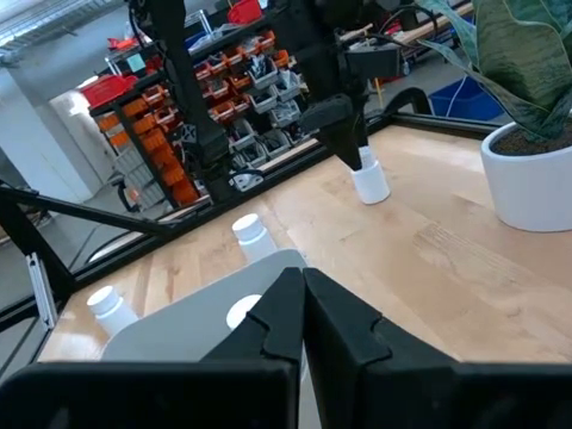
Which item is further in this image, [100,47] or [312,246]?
[100,47]

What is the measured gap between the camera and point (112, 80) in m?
2.72

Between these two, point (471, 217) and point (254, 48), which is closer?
point (471, 217)

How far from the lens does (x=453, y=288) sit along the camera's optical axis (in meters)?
0.34

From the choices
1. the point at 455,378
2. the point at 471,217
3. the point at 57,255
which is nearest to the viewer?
the point at 455,378

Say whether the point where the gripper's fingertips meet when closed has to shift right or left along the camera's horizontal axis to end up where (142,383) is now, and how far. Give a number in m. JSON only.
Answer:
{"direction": "left", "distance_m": 0.017}

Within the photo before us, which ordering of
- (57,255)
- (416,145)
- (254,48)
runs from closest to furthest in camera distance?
(416,145), (57,255), (254,48)

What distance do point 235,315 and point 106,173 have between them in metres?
5.58

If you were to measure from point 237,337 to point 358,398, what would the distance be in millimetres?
21

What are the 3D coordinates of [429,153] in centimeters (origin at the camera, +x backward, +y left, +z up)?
(-59.8, -21.7, 9.3)

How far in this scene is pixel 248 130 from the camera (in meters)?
2.56

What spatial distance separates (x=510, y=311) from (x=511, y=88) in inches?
6.77

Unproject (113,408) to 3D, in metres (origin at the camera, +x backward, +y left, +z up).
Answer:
(-0.034, 0.016, -0.018)

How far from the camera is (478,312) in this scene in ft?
0.99

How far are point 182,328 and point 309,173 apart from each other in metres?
0.47

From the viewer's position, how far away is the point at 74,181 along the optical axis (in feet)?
16.68

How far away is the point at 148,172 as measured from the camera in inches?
118.41

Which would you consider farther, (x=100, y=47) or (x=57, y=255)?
(x=100, y=47)

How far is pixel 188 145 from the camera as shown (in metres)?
0.70

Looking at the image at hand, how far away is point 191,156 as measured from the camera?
714 millimetres

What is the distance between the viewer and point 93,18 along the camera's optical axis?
183.86 inches

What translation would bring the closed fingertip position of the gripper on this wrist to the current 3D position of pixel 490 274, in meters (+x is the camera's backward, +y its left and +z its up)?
(-0.223, -0.167, -0.032)

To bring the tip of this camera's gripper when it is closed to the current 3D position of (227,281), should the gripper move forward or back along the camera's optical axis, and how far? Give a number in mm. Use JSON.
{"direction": "forward", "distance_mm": 233}

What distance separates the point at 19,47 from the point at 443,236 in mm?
5887

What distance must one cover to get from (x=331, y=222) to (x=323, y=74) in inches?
7.68

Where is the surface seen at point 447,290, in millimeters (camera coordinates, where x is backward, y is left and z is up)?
(-337, -138, -65)

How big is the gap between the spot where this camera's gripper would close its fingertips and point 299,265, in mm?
222
